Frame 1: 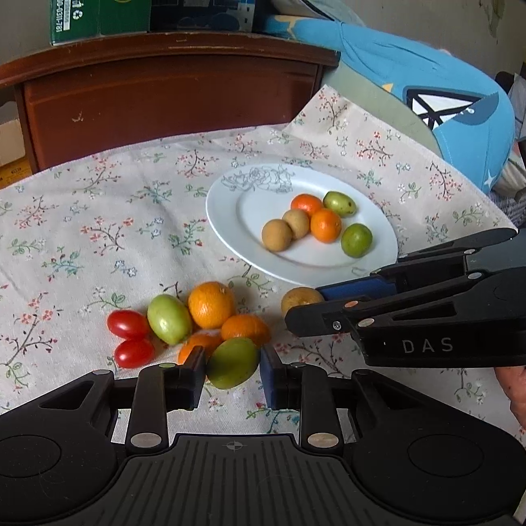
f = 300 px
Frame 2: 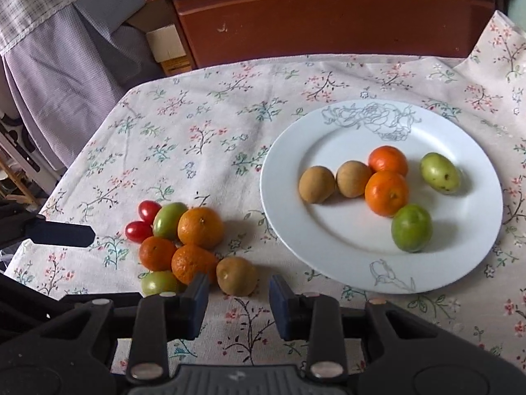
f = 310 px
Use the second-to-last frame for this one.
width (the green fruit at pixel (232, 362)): 0.030 metres
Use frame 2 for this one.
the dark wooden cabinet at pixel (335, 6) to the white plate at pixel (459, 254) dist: 0.308 metres
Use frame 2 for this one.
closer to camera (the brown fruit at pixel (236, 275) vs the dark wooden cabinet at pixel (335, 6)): the brown fruit
